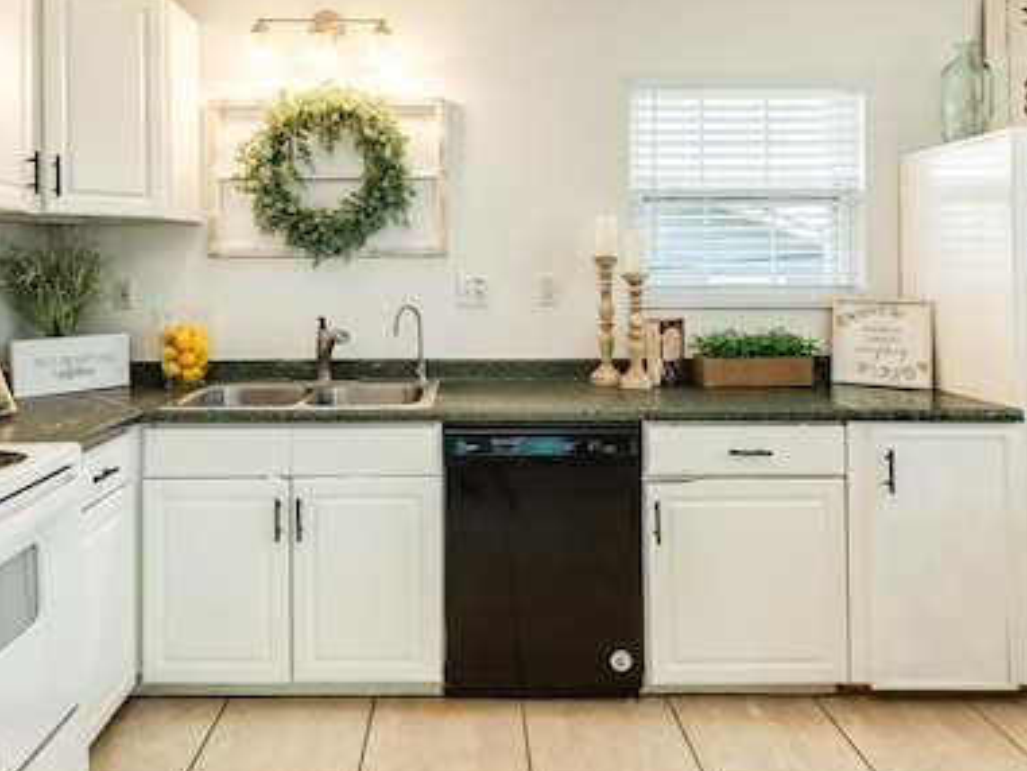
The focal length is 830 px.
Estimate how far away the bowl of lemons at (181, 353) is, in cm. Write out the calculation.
Edges: (184, 321), (184, 385)
Physical size ~ 23.1 cm
Size in pixels = 385 - 321 = 64 px
Distance = focal length * physical size / size in pixels = 830 * 23.1 / 64 = 299.6 cm
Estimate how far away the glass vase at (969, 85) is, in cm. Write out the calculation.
Edges: (965, 41), (968, 138)
Physical size ~ 33.4 cm
Size in pixels = sqrt((968 - 965)**2 + (138 - 41)**2) = 97 px
Distance = focal length * physical size / size in pixels = 830 * 33.4 / 97 = 285.8 cm
